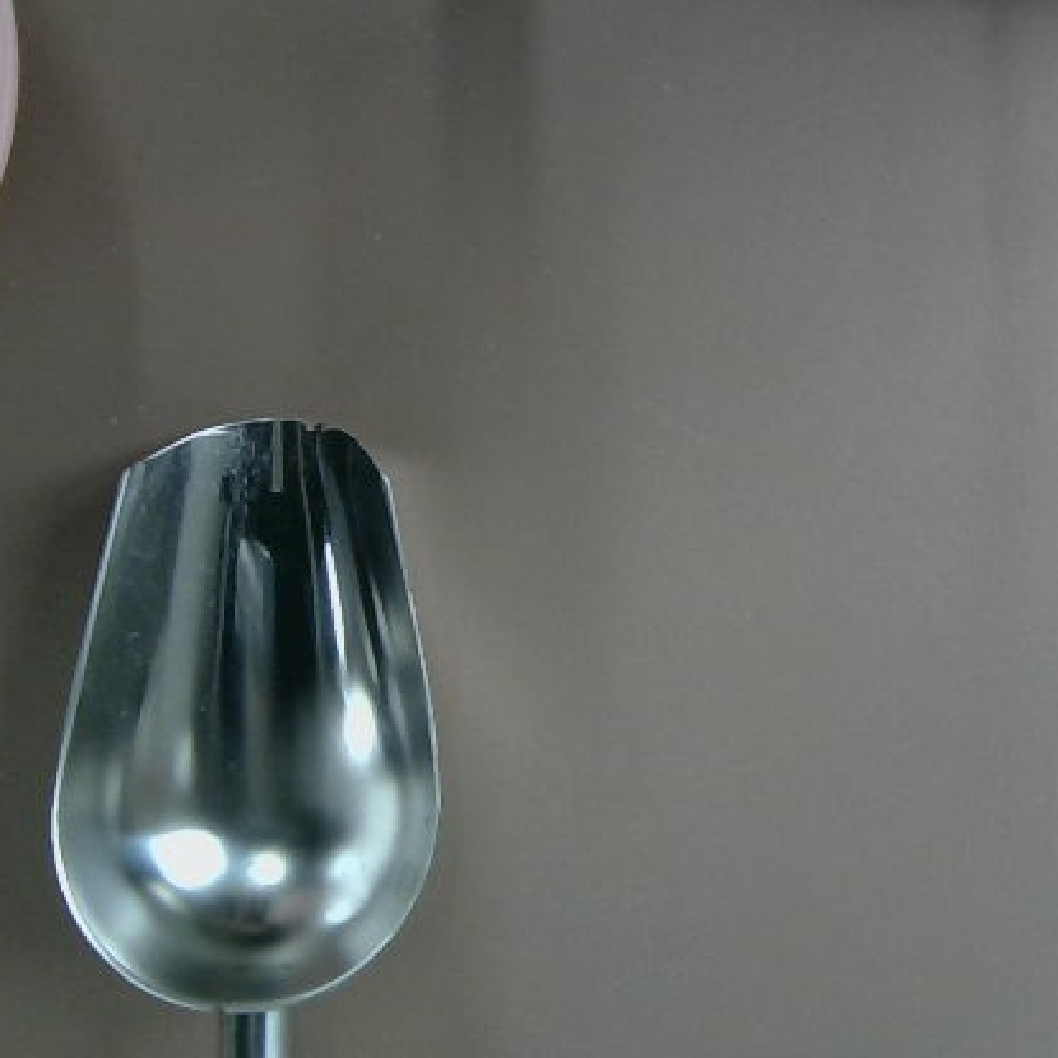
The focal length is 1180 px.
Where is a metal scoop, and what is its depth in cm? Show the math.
Location: (246, 809)
Edges: (213, 1007), (309, 426)
Size in the image = sqrt((309 - 213)**2 + (1007 - 426)**2) = 589 px
Actual size ~ 14.7 cm
Depth = focal length * actual size / size in the image = 1180 * 14.7 / 589 = 29.4 cm
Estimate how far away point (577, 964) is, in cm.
34.3
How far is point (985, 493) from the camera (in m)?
0.33
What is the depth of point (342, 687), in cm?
31.0
